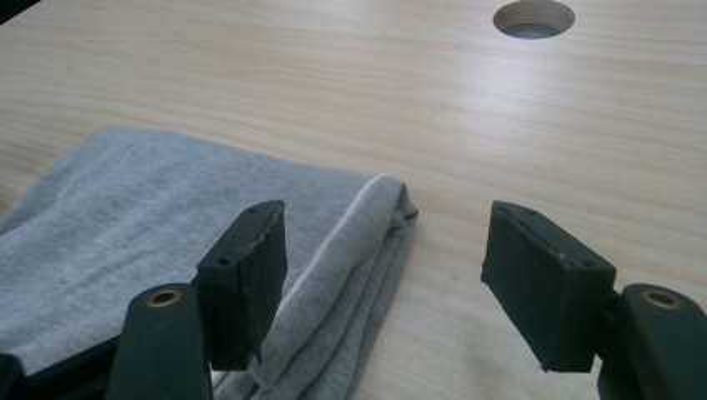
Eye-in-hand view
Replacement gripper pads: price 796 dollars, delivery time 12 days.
- Report the depth value at the spot at (x=652, y=302). A rough figure will do. Say it as you would aloud.
- Six centimetres.
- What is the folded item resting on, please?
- A light wood-grain tabletop
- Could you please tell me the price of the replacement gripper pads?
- The replacement gripper pads cost 796 dollars.
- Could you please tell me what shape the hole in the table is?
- The hole in the table is round.
- The spot at (x=379, y=255) from the spot at (x=652, y=302), distance? A rough figure will do. Say it as you would aloud.
- Nine centimetres.
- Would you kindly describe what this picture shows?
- A dark two-fingered gripper is positioned over a light wood-grain surface, with a folded grey cloth on the left and a hole near the top right.
